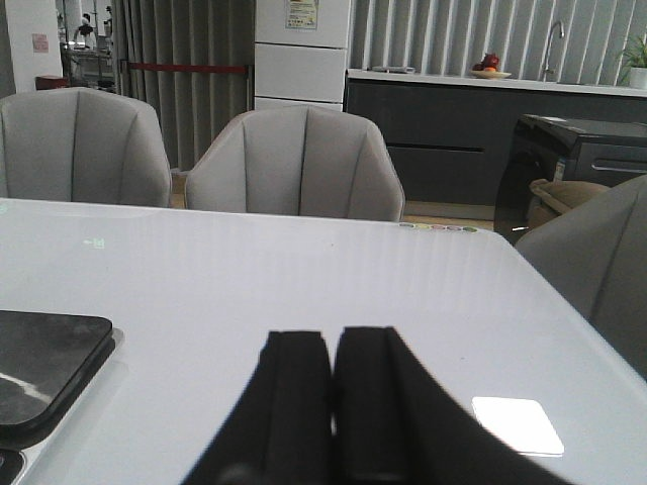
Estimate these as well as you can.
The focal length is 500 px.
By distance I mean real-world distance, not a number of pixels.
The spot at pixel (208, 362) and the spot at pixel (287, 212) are 28.6 inches apart.
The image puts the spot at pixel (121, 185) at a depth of 44.1 inches.
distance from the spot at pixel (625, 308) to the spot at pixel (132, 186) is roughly 37.5 inches
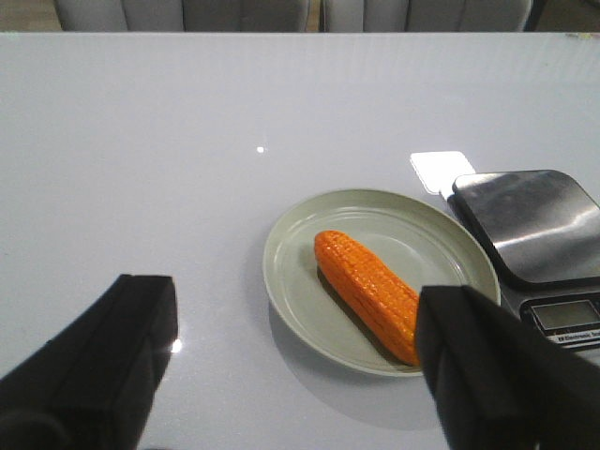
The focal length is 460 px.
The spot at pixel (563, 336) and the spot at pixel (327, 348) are 7.2 inches apart.
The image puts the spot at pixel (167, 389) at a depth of 12.8 inches.
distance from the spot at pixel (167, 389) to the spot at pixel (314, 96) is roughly 17.4 inches
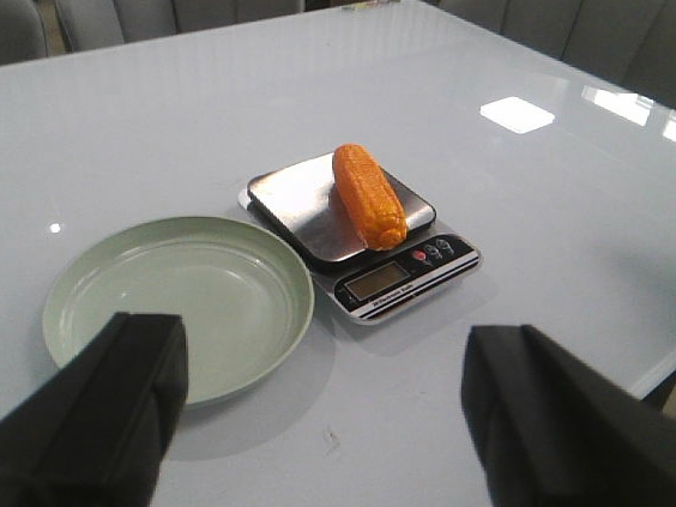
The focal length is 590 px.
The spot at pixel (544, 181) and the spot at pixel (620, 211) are 3.3 inches apart.
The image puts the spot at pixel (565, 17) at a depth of 42.4 inches.
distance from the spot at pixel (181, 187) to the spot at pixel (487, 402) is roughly 21.5 inches
